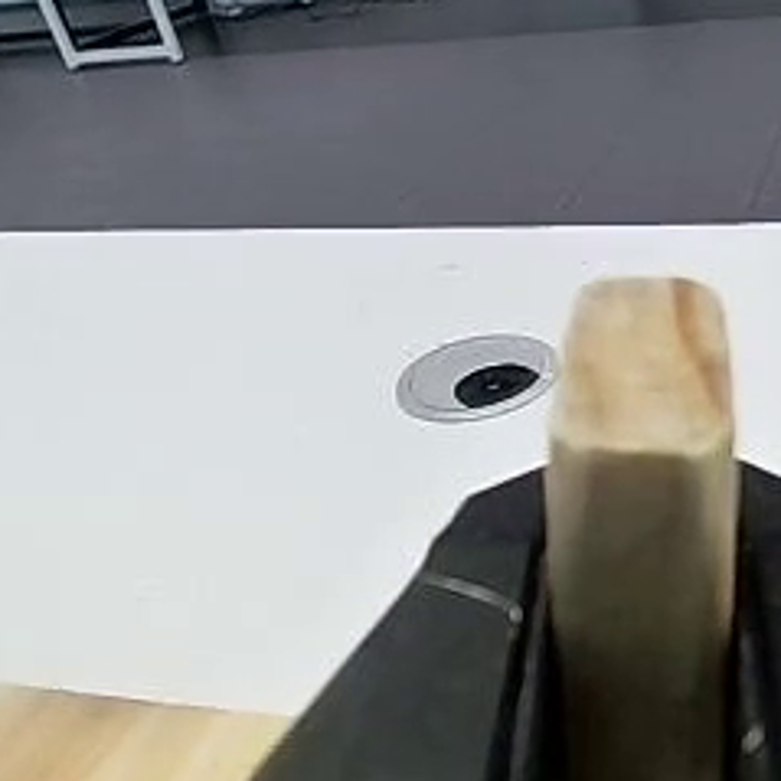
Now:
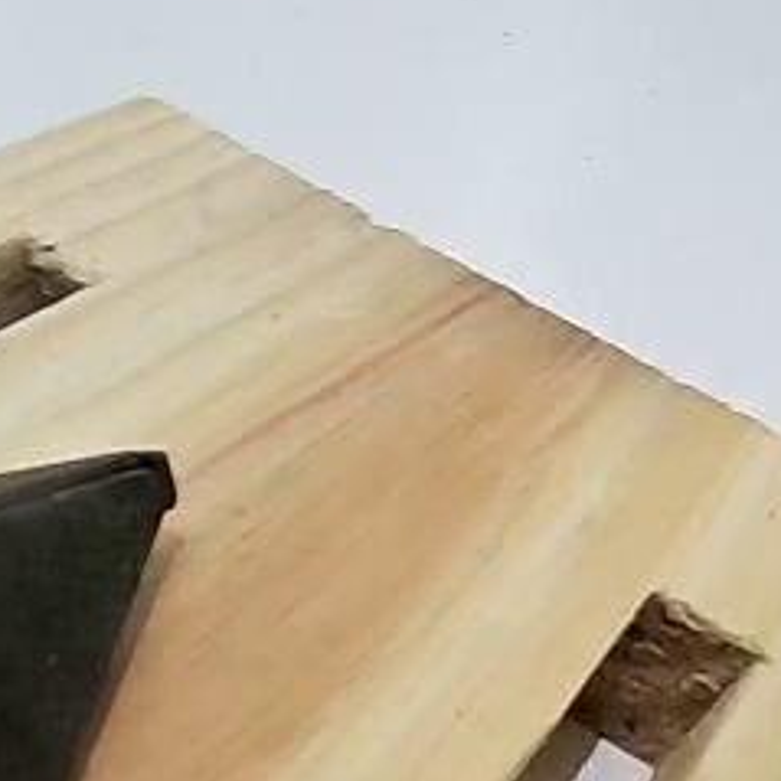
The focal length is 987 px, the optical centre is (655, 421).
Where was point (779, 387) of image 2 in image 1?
out of view
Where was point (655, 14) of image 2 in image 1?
out of view
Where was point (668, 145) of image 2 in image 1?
out of view
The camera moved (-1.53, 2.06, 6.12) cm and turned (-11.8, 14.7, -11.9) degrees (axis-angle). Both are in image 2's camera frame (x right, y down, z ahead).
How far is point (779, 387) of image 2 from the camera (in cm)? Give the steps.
In image 1: out of view, so can't triangulate
Estimated depth: about 16.7 cm
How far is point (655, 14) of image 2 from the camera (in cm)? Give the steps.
In image 1: out of view, so can't triangulate
Estimated depth: about 25.6 cm
